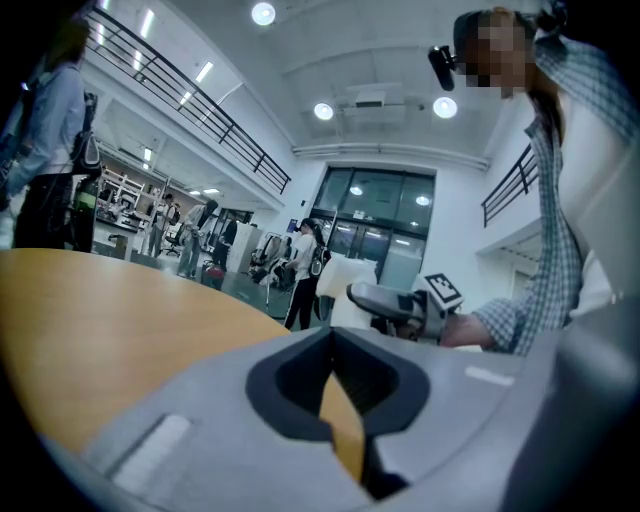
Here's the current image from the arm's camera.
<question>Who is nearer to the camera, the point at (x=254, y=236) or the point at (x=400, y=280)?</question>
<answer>point at (x=400, y=280)</answer>
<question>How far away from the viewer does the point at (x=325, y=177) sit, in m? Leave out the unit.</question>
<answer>4.57</answer>
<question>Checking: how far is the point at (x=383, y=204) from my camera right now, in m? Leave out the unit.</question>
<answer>3.76</answer>
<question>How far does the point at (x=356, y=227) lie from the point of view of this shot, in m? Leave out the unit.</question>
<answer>3.89</answer>
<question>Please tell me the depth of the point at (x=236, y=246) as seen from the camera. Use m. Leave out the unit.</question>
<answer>4.17</answer>
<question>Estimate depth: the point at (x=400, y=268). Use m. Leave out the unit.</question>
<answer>3.29</answer>
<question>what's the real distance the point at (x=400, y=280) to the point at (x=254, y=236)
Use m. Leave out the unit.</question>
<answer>4.13</answer>
